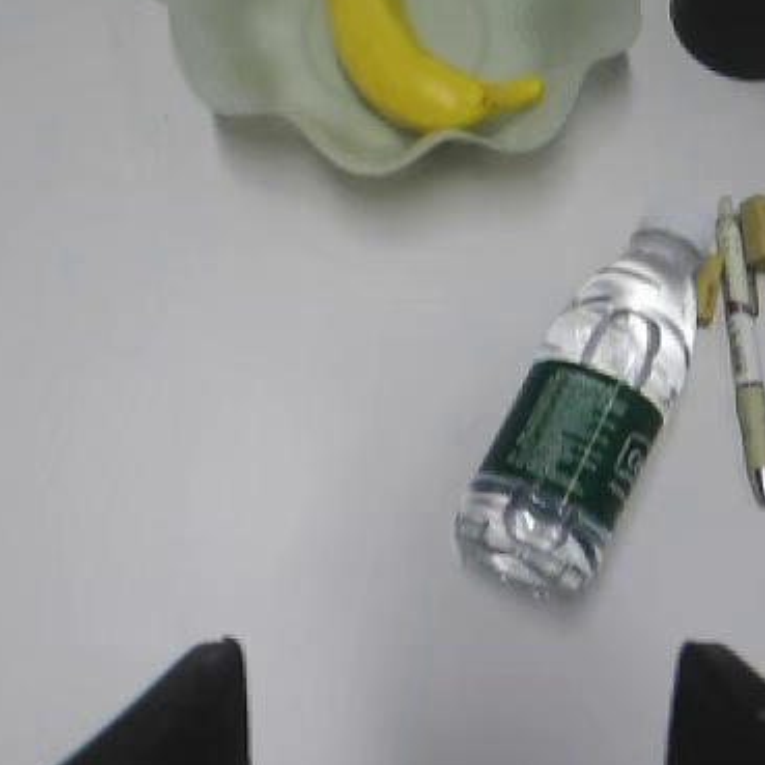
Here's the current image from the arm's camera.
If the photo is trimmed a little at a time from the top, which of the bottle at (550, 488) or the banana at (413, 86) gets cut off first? The banana
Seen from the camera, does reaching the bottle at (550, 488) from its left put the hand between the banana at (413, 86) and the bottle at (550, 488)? Yes
